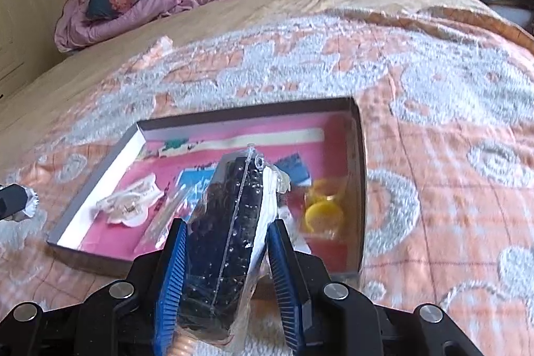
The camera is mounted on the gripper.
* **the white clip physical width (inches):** 1.7
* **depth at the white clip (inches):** 13.0
